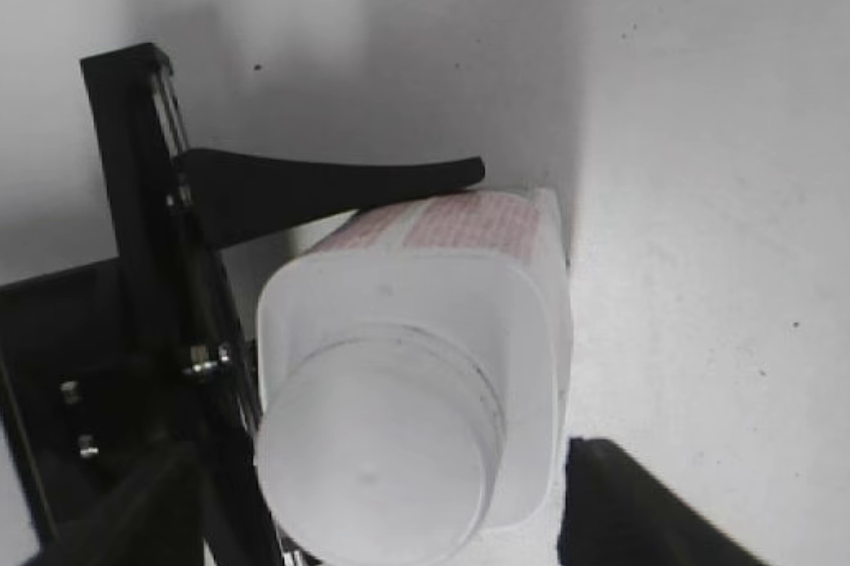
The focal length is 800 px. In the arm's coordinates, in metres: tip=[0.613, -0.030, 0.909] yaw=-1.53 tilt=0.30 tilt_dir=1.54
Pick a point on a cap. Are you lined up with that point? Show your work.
Cap: at (377, 450)
Going straight down, the gripper lands at: (393, 481)
Error right in the image ≈ -0.003 m
Error up in the image ≈ 0.005 m
Image right, in the arm's axes = (cos(yaw), sin(yaw)) = (cos(-1.53), sin(-1.53)) = (0.041, -0.999)
Image up, in the arm's axes = (-sin(yaw), cos(yaw)) = (0.999, 0.041)
Move = error right × image right + error up × image up = -0.003 × (0.041, -0.999) + 0.005 × (0.999, 0.041) = (0.005, 0.003) m
New position = tip + move = (0.613, -0.030) + (0.005, 0.003) = (0.618, -0.027) m
Distance to move = √(0.005² + 0.003²) = 0.006 m
Lined up (within 0.02 m)? 0.006 < 0.02, so yes
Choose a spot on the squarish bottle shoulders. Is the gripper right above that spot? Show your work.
Squarish bottle shoulders: at (526, 321)
Going straight down, the gripper lands at: (393, 481)
Error right in the image ≈ 0.017 m
Error up in the image ≈ 0.017 m
Image right, in the arm's axes = (cos(yaw), sin(yaw)) = (cos(-1.53), sin(-1.53)) = (0.041, -0.999)
Image up, in the arm's axes = (-sin(yaw), cos(yaw)) = (0.999, 0.041)
Move = error right × image right + error up × image up = 0.017 × (0.041, -0.999) + 0.017 × (0.999, 0.041) = (0.018, -0.016) m
New position = tip + move = (0.613, -0.030) + (0.018, -0.016) = (0.631, -0.046) m
Distance to move = √(0.018² + (-0.016)²) = 0.024 m
Lined up (within 0.02 m)? 0.024 ≥ 0.02, so no
